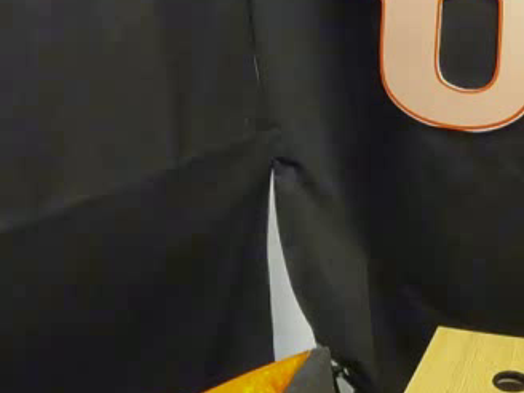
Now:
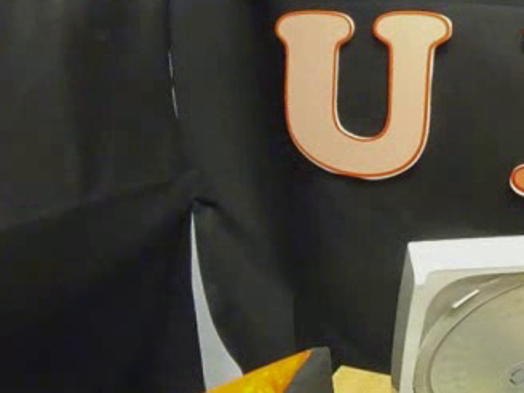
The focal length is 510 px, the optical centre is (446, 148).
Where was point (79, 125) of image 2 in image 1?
[167, 79]
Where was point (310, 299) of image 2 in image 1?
[393, 261]
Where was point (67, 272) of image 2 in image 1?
[156, 240]
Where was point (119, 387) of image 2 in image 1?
[205, 360]
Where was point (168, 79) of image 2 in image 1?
[249, 34]
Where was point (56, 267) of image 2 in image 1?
[145, 235]
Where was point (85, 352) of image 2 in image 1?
[171, 328]
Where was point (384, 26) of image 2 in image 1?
out of view
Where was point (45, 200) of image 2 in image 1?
[134, 161]
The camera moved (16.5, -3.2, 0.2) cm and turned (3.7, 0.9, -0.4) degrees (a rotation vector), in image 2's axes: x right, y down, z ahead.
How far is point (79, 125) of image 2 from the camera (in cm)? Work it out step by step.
Same point in image 1: (167, 79)
Lens distortion: too large to triangulate
Depth by eye ≈ 65.9 cm
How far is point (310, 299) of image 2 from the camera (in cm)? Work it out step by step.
Same point in image 1: (393, 261)
Lens distortion: too large to triangulate
Depth by eye ≈ 99.5 cm
